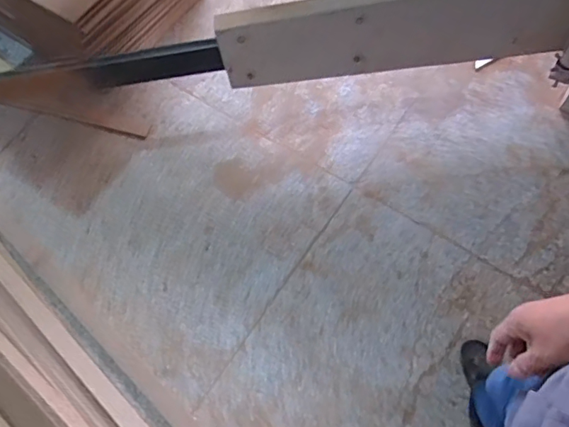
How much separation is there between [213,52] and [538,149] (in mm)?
1062

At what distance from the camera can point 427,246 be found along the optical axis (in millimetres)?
1448

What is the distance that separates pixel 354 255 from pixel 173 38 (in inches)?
44.32

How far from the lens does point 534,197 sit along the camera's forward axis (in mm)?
1496

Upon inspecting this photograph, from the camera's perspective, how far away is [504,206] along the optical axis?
1485 millimetres

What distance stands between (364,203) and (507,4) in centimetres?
65.8

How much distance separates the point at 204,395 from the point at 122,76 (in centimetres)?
93.0

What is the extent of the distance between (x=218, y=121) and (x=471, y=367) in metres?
1.099

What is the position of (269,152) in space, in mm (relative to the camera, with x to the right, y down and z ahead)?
(-52, -204, 1596)

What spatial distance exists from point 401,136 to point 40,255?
1221 millimetres

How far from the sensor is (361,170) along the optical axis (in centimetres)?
156.1

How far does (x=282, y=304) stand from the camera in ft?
4.575

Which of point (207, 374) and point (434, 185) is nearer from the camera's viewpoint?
point (207, 374)

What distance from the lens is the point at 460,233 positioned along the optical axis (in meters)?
1.463

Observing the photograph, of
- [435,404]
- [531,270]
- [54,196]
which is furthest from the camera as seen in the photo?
[54,196]

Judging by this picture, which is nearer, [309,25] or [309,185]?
[309,25]

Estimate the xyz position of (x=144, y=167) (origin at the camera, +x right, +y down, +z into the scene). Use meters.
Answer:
(-0.473, -0.155, 1.589)

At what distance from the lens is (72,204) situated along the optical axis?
1540 millimetres

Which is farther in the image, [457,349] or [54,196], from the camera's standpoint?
[54,196]

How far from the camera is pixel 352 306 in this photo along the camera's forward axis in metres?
1.365

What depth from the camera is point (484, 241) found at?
1.446 metres

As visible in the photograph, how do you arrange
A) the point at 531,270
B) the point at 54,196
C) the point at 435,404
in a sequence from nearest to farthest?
the point at 435,404 < the point at 531,270 < the point at 54,196

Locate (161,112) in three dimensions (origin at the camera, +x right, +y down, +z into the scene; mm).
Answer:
(-451, -372, 1733)
